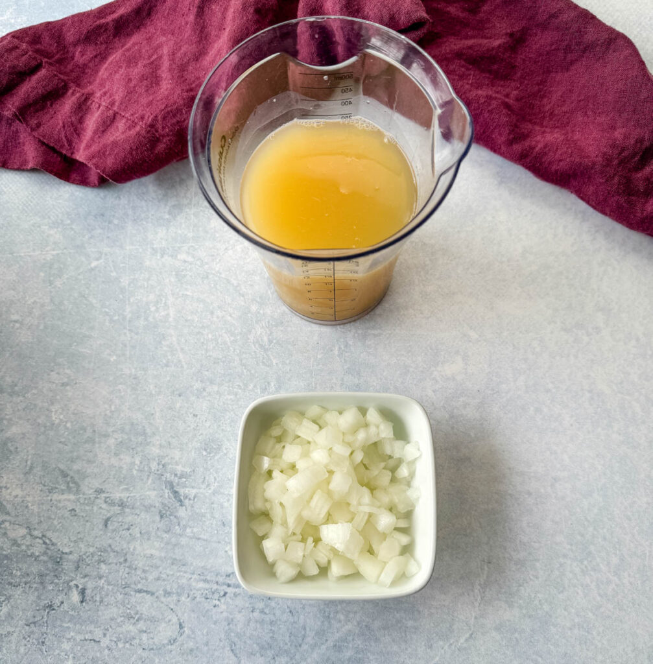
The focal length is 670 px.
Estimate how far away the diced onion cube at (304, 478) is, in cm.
32.1
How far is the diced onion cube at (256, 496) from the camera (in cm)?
33.2
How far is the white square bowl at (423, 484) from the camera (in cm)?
32.2
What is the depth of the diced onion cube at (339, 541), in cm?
31.4
